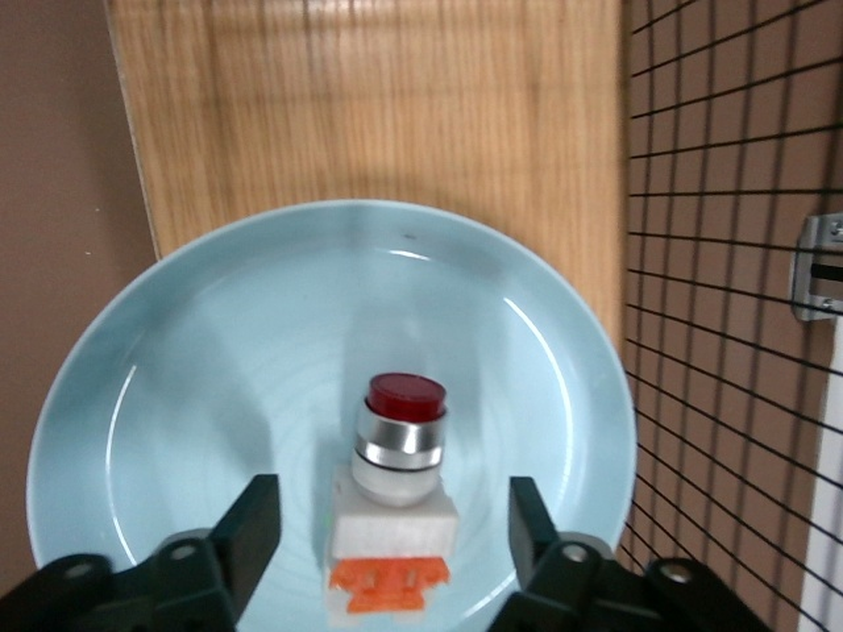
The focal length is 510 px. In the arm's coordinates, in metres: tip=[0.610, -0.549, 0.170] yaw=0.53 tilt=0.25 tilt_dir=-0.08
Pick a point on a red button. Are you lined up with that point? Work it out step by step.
Red button: pixel (399, 395)
Where the gripper would land: (393, 514)
Error right in the picture: about 0.002 m
Error up in the picture: about 0.044 m
Picture right, in the arm's axes = (cos(yaw), sin(yaw)) = (cos(0.53), sin(0.53)) = (0.863, 0.506)
Picture up, in the arm's axes = (-sin(yaw), cos(yaw)) = (-0.506, 0.863)
Move = error right * picture right + error up * picture up = 0.002 * (0.863, 0.506) + 0.044 * (-0.506, 0.863) = (-0.021, 0.039) m
Goal = tip + move = (0.610, -0.549) + (-0.021, 0.039) = (0.589, -0.510) m
Distance to move = sqrt((-0.021)^2 + 0.039^2) = 0.044 m
Lined up (within 0.02 m)? 0.044 >= 0.02, so no
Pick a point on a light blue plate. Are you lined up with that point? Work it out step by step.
Light blue plate: pixel (224, 371)
Where the gripper would land: (393, 514)
Error right in the picture: about -0.049 m
Error up in the picture: about 0.049 m
Picture right, in the arm's axes = (cos(yaw), sin(yaw)) = (cos(0.53), sin(0.53)) = (0.863, 0.506)
Picture up, in the arm's axes = (-sin(yaw), cos(yaw)) = (-0.506, 0.863)
Move = error right * picture right + error up * picture up = -0.049 * (0.863, 0.506) + 0.049 * (-0.506, 0.863) = (-0.067, 0.017) m
Goal = tip + move = (0.610, -0.549) + (-0.067, 0.017) = (0.543, -0.532) m
Distance to move = sqrt((-0.067)^2 + 0.017^2) = 0.069 m
Lined up (within 0.02 m)? 0.069 >= 0.02, so no
